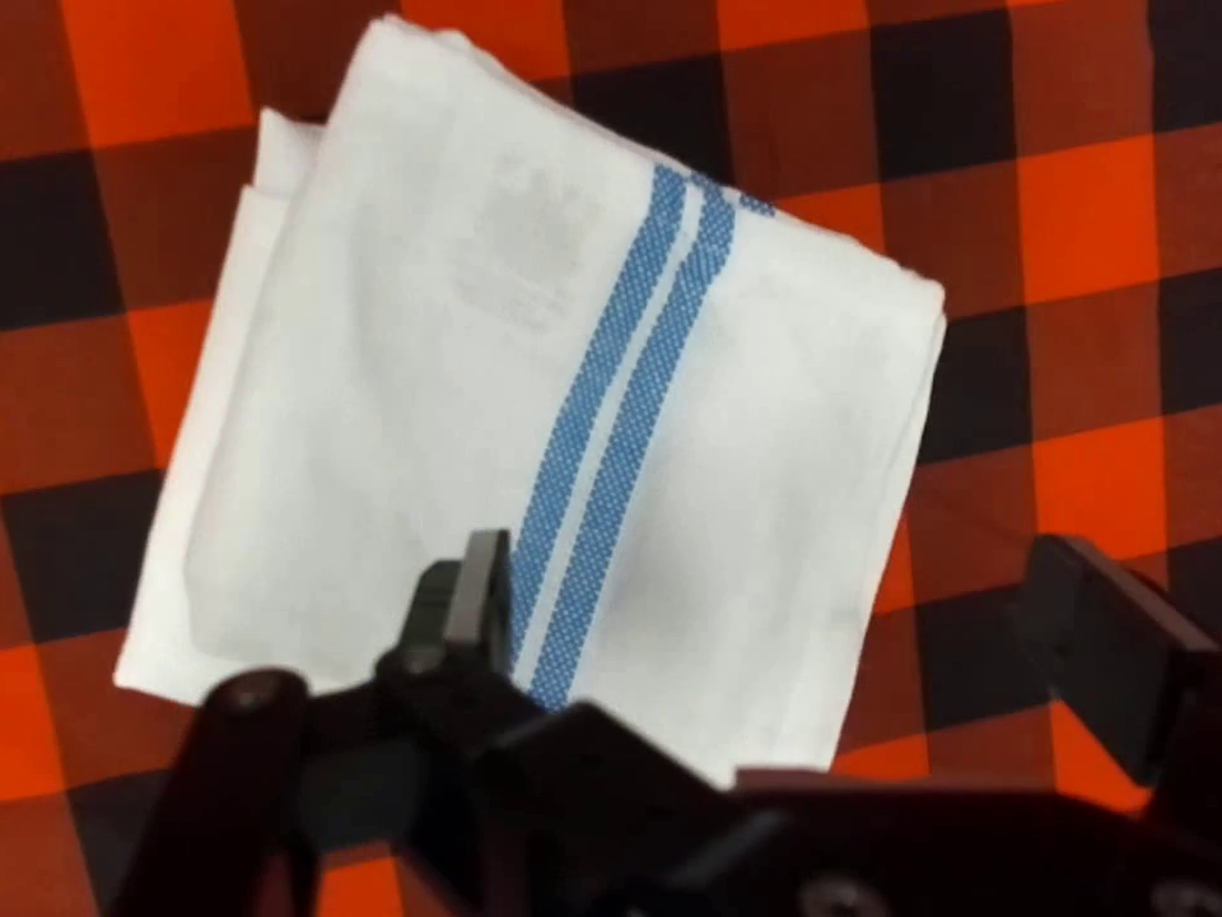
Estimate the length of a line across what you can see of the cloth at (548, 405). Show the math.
True size ~ 16.4 cm
Endpoints: (254, 323), (900, 503)
Size in the image = sqrt((900 - 254)**2 + (503 - 323)**2) = 671 px
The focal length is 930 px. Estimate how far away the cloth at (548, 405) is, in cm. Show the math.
Depth = focal length * true size / size in the image = 930 * 16.4 / 671 = 22.7 cm
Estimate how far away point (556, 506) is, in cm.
22.8
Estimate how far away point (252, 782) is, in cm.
9.3
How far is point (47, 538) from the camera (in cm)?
24.7
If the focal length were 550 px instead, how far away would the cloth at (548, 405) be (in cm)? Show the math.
Depth = focal length * true size / size in the image = 550 * 16.4 / 671 = 13.4 cm
